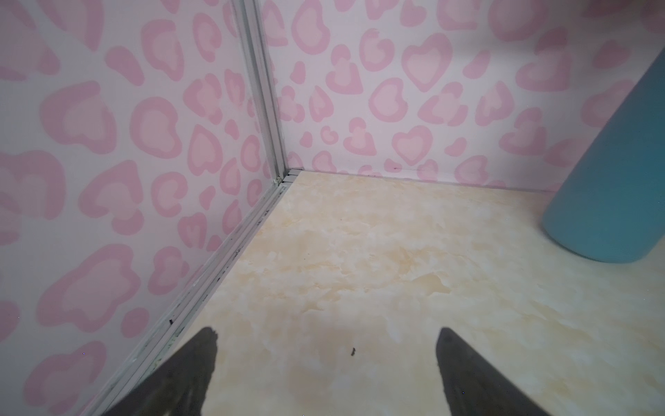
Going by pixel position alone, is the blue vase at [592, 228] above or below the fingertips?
above
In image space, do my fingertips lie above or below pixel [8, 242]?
below
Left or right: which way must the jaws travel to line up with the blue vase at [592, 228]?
right
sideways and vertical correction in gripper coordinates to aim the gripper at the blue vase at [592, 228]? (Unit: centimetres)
31.6 centimetres right, 5.4 centimetres down
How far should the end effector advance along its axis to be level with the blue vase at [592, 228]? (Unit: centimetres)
about 16.6 centimetres
